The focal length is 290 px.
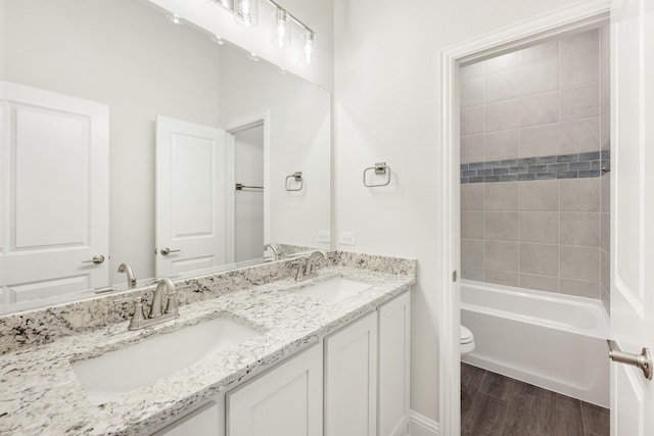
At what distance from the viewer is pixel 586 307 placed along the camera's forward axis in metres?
2.35

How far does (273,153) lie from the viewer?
1658 mm

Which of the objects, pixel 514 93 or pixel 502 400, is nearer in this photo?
pixel 502 400

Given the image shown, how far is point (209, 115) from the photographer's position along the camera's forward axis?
128cm

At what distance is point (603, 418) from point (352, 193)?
2.05 meters

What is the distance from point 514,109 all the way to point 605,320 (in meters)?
1.91

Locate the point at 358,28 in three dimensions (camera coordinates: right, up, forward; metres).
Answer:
(0.20, 1.22, 1.86)

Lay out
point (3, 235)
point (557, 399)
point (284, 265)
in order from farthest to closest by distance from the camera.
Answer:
1. point (557, 399)
2. point (284, 265)
3. point (3, 235)

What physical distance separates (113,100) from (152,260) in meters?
0.59

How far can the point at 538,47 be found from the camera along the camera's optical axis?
8.63ft

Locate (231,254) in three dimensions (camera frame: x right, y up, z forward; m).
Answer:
(-0.46, -0.18, 1.40)

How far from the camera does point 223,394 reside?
27.8 inches

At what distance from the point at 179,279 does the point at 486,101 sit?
3151 mm

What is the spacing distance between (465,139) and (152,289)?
3.10 metres

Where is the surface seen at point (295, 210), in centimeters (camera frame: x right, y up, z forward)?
(-19, 4, 180)

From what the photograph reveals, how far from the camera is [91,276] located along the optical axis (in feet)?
3.20

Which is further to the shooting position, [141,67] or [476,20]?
[476,20]

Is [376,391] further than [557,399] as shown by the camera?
No

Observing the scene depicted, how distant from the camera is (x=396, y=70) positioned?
1689mm

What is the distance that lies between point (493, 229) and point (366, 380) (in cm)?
229

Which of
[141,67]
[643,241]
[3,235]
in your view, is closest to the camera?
[643,241]

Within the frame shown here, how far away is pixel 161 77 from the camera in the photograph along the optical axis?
3.71 feet

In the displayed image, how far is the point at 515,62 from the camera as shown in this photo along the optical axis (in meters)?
2.74
